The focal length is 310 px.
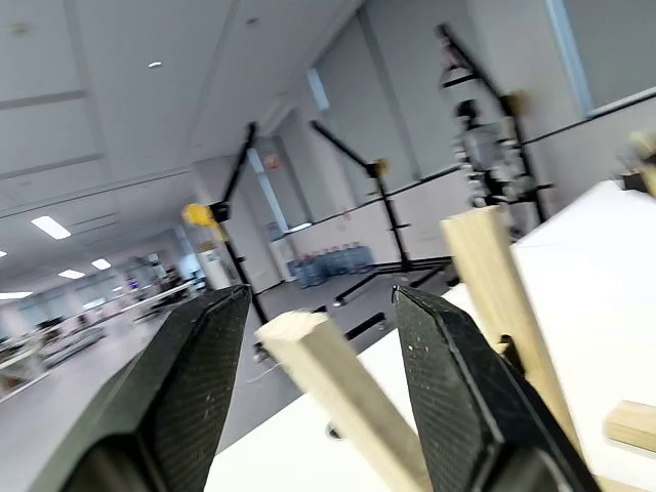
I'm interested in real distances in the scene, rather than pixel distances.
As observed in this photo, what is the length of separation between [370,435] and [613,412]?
0.289m

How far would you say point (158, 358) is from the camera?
0.061 m

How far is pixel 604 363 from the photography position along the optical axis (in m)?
0.348

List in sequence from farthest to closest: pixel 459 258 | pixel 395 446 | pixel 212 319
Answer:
pixel 459 258
pixel 395 446
pixel 212 319

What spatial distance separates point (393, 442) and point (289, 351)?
0.186 feet

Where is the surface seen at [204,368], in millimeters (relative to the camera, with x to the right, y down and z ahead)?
(-27, 22, 67)

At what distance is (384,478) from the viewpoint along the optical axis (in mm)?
139

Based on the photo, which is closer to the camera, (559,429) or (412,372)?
(559,429)

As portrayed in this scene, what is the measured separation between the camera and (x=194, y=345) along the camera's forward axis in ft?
0.211

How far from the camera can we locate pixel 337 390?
0.121 meters

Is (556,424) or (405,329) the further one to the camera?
(405,329)

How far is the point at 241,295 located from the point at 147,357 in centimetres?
3.5

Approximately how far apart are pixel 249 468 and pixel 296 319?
367mm

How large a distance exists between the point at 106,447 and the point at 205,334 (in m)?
0.026

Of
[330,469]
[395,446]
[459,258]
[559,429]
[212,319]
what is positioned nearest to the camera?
[559,429]

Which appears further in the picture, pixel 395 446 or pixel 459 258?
pixel 459 258

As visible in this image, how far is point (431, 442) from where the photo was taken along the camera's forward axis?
0.072 m

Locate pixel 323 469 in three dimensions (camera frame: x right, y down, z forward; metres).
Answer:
(-0.005, 0.230, 0.357)

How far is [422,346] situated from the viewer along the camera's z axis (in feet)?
0.255

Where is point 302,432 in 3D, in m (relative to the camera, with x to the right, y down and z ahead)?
(-0.035, 0.227, 0.434)

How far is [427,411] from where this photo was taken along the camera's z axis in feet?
0.244

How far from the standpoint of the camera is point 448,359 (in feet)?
0.208
